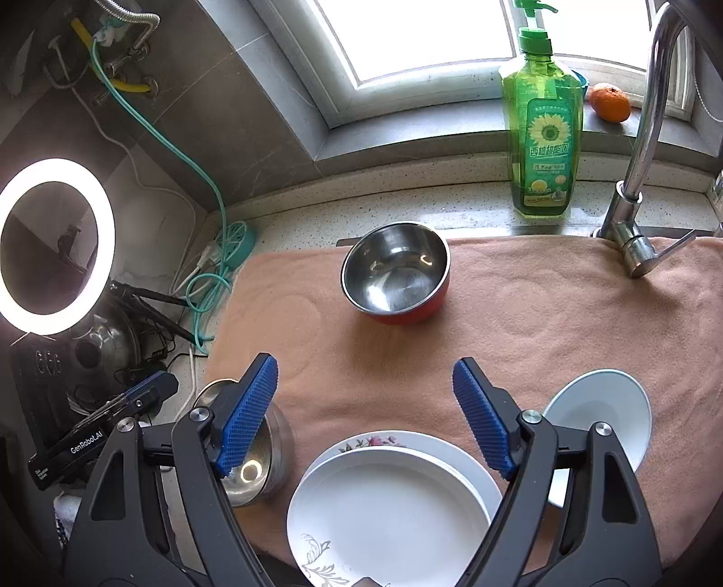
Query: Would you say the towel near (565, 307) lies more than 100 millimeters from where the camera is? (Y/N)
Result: Y
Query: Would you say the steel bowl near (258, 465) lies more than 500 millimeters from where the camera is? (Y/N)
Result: N
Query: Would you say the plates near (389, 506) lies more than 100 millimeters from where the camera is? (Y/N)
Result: Y
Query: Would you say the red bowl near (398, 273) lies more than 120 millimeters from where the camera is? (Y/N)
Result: Y
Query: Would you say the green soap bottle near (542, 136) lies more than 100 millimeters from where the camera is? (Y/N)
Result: Y
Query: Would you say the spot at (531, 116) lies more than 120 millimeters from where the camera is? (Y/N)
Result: Y
